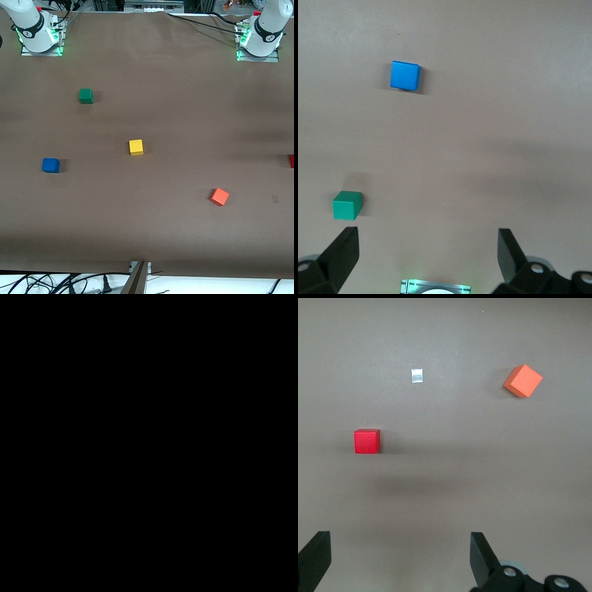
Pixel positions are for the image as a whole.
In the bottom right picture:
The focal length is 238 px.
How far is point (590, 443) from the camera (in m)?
0.563
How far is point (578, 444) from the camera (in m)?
0.563
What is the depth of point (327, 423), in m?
0.558
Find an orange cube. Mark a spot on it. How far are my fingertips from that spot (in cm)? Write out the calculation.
Where the fingertips would meet: pixel (401, 537), depth ≈ 16.4 cm
Orange cube: pixel (522, 380), depth ≈ 49.0 cm
Ahead = object depth - fingertip depth = 49.0 - 16.4 = 32.6 cm
Right of the fingertips ≈ 23.2 cm
Down from the fingertips ≈ -20.1 cm
Total distance = sqrt(ahead^2 + right^2 + down^2) = sqrt(32.6^2 + 23.2^2 + (-20.1)^2) = 44.8 cm
